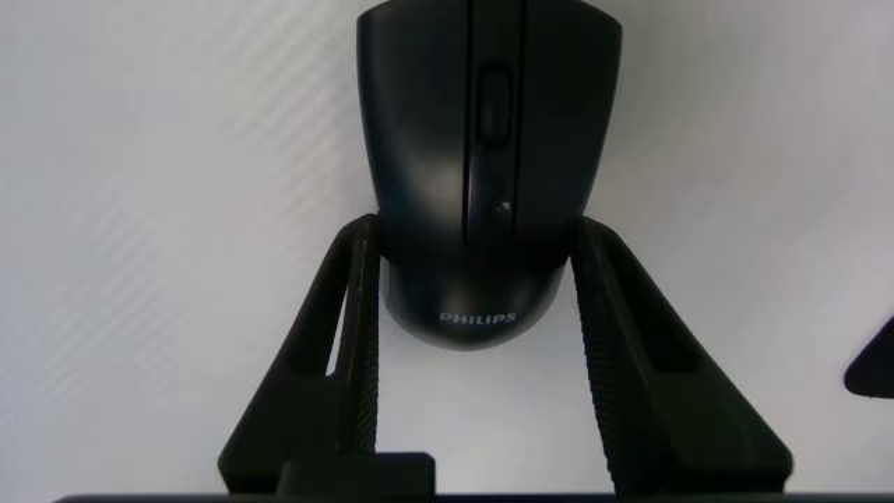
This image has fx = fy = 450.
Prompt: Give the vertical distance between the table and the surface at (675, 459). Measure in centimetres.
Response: Its height is 9cm.

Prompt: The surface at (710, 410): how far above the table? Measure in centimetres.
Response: It's 8cm up.

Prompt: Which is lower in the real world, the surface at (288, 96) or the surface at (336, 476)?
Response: It's the surface at (288, 96).

